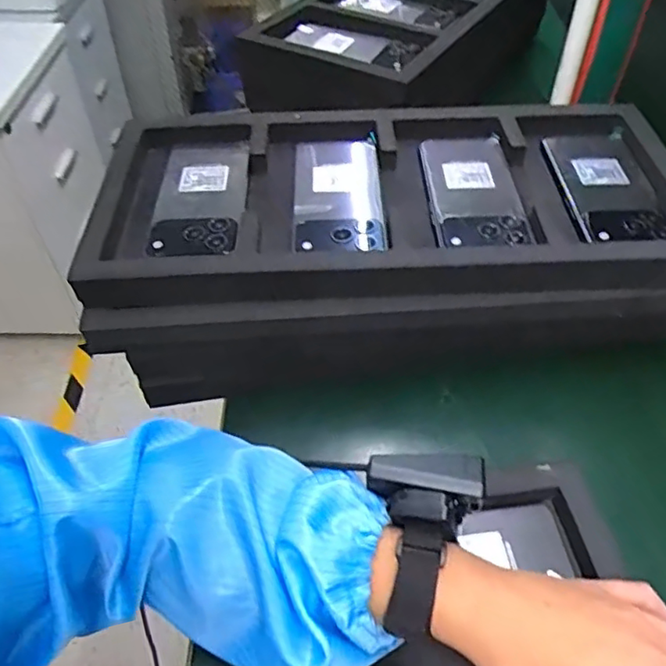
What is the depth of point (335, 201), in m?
0.516
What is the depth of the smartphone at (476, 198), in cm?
50.7
